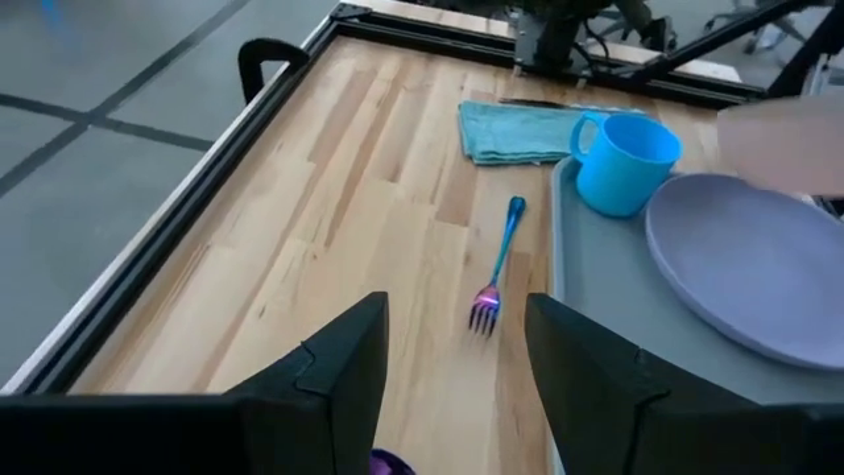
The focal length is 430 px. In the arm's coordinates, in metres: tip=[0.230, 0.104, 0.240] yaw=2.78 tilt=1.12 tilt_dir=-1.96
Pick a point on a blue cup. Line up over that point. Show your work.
Blue cup: at (631, 157)
Going straight down, the gripper lands: below the image
Gap right in the image ≈ 0.205 m
Gap up in the image ≈ 0.297 m
Image right, in the arm's axes = (cos(yaw), sin(yaw)) = (cos(2.78), sin(2.78)) = (-0.935, 0.354)
Image up, in the arm's axes = (-sin(yaw), cos(yaw)) = (-0.354, -0.935)
Move = gap right × image right + gap up × image up = 0.205 × (-0.935, 0.354) + 0.297 × (-0.354, -0.935) = (-0.297, -0.205) m
Target = tip + move = (0.230, 0.104) + (-0.297, -0.205) = (-0.067, -0.101) m
Length of the move = √((-0.297)² + (-0.205)²) = 0.361 m
Lined up before moving (within 0.02 m)? 0.361 ≥ 0.02, so no
